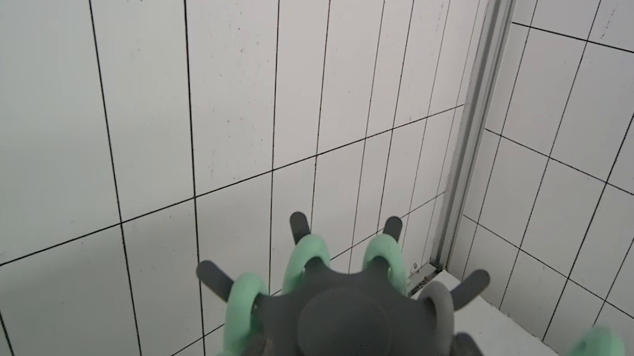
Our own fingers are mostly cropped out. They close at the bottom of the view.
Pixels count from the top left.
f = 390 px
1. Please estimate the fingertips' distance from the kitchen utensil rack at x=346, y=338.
Roughly 0.4 centimeters
